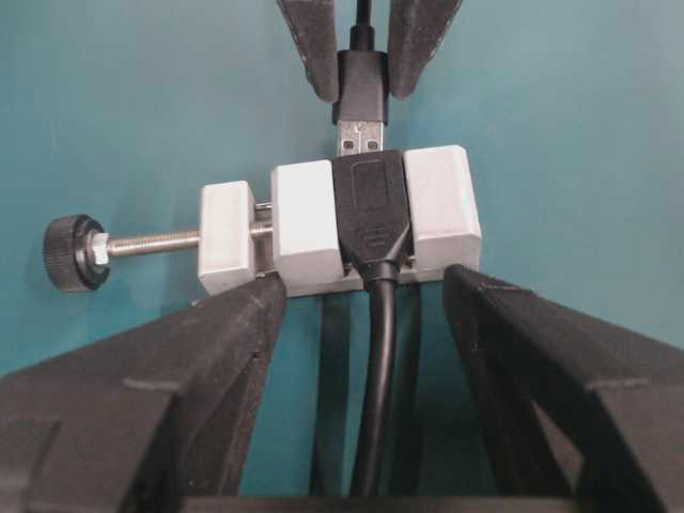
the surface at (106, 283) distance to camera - 0.158 m.
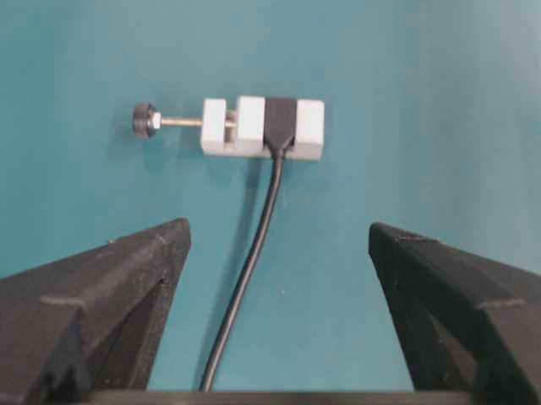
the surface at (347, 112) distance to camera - 0.294 m.
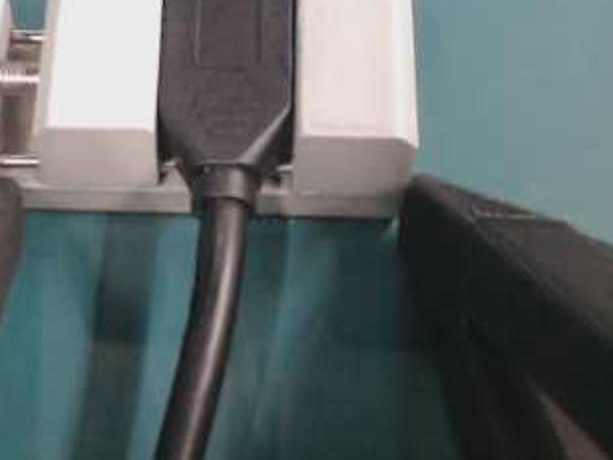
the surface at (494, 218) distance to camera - 0.129 m.
